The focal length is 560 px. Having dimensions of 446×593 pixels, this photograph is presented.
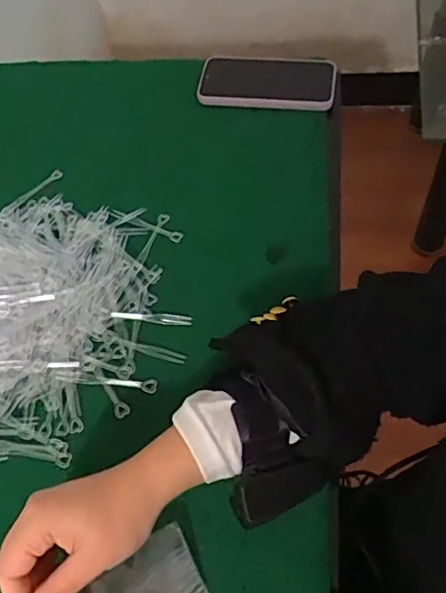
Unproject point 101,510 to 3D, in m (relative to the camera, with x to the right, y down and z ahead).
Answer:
(-0.078, 0.138, 0.361)

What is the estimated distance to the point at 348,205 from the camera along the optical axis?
5.070 ft

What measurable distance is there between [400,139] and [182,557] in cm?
142.1

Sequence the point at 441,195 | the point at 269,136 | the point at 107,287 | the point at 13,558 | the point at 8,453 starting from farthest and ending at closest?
1. the point at 441,195
2. the point at 269,136
3. the point at 107,287
4. the point at 8,453
5. the point at 13,558

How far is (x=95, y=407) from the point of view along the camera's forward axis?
1.550 ft

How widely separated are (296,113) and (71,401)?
398mm

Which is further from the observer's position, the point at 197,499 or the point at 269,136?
the point at 269,136

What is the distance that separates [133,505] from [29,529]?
2.52 inches

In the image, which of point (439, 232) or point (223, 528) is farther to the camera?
point (439, 232)

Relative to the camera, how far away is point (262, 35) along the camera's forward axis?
67.30 inches

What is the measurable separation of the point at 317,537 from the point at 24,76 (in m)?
0.573

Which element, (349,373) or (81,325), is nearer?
(81,325)

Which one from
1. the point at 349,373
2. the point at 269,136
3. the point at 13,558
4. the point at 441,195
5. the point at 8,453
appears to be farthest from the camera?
the point at 441,195

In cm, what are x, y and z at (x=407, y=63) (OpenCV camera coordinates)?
(52.8, -66.7, 159.0)

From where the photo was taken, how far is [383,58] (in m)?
1.603

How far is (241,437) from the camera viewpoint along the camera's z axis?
389 mm

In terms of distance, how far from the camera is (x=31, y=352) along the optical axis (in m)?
0.493

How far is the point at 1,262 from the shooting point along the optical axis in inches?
21.20

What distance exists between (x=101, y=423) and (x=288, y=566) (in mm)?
186

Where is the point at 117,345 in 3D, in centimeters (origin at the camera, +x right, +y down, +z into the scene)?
(-9.3, 4.4, 50.0)

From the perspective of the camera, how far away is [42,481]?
44.7 cm

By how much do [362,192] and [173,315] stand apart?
46.01 inches

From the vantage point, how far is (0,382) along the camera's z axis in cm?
48.4
